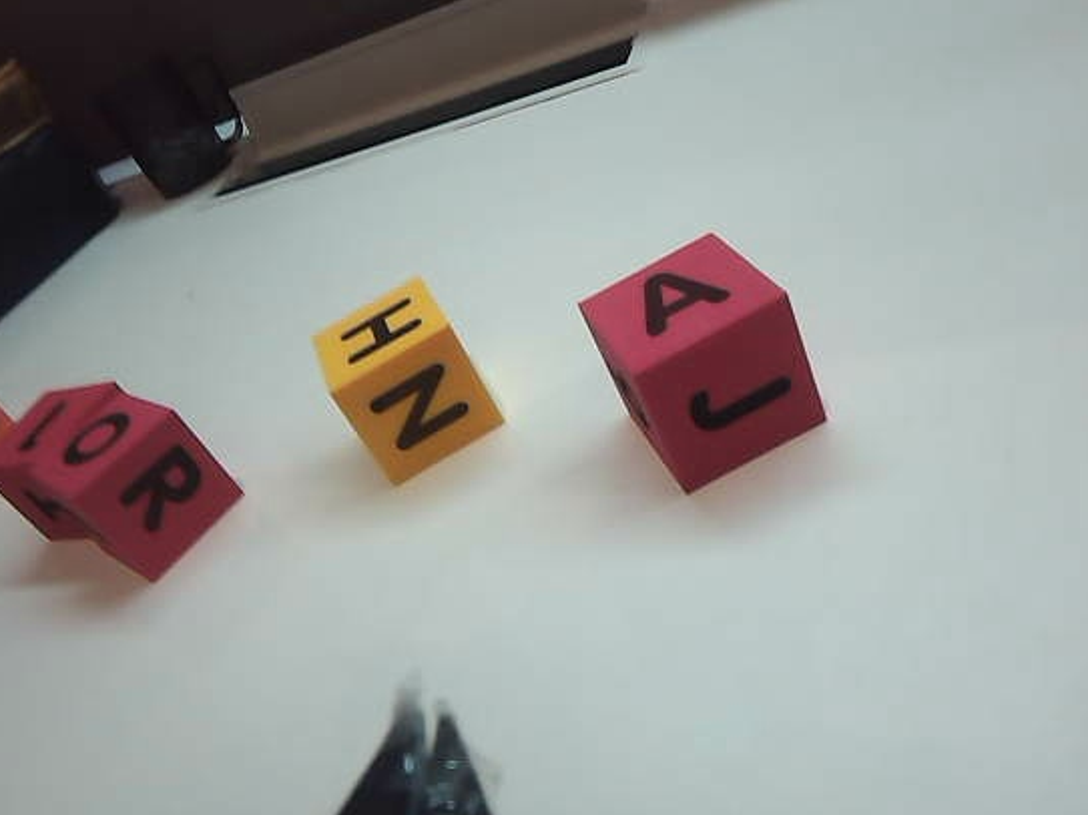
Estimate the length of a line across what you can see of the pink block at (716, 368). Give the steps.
Physical size: about 7.0 cm
Edges: (659, 260), (761, 454)
Apparent size = sqrt((761 - 659)^2 + (454 - 260)^2) = 219 px
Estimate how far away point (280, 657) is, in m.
0.31
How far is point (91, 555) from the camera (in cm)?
40.7
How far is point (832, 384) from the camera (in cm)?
29.7
